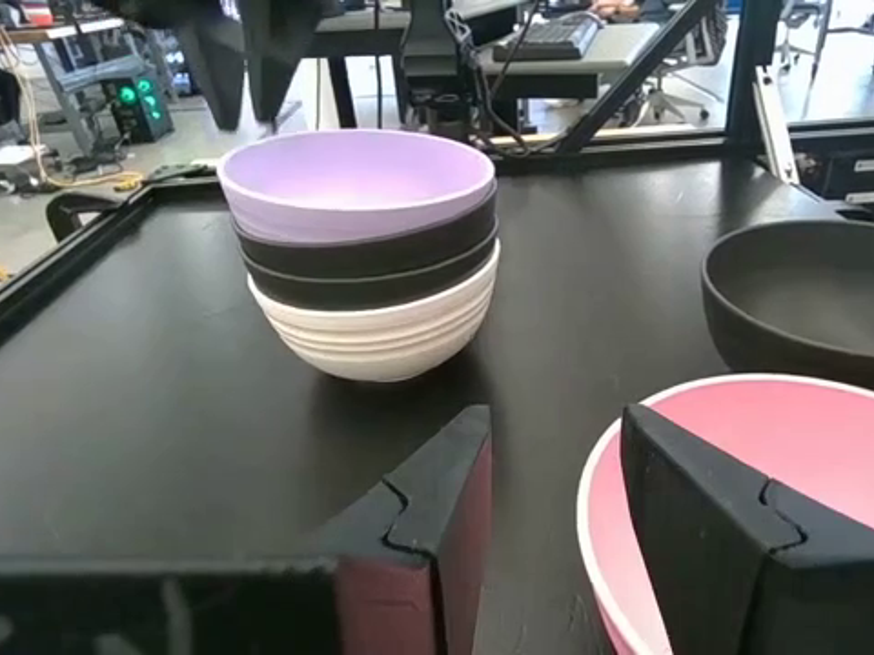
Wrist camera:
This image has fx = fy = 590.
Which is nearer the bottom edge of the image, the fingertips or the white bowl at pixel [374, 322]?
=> The fingertips
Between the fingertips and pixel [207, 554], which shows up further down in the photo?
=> Pixel [207, 554]
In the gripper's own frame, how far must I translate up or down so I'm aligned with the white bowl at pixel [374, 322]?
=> Down 0.041 m
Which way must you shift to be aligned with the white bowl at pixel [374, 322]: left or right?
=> Left
